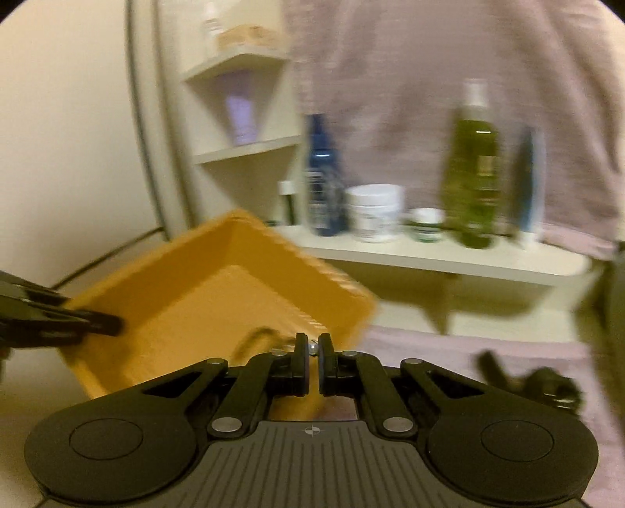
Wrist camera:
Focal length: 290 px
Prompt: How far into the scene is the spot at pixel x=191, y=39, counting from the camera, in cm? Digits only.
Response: 29.9

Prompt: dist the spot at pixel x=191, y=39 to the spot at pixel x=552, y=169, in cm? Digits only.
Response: 49.3

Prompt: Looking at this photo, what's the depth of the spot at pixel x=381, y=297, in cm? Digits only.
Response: 39.7

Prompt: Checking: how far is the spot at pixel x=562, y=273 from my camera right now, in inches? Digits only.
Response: 8.2

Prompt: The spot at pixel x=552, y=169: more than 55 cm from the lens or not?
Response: no

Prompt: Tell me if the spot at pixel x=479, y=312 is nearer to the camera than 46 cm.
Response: yes

